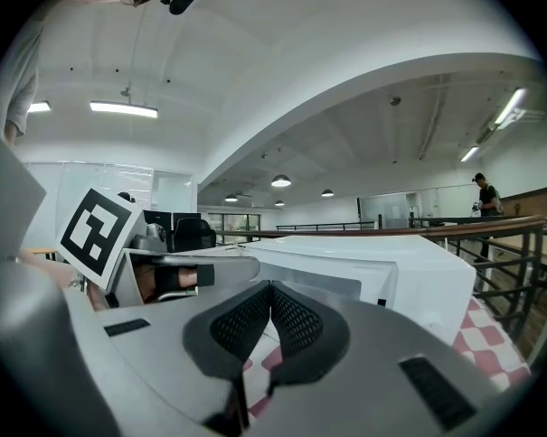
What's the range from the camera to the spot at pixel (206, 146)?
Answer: around 2.86 m
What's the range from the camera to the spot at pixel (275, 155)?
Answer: around 4.24 m
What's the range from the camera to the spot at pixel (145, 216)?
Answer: around 0.98 m
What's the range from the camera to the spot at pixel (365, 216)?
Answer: around 5.37 m
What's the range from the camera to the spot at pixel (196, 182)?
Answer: around 2.93 m
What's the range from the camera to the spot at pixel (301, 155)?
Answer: around 4.33 m
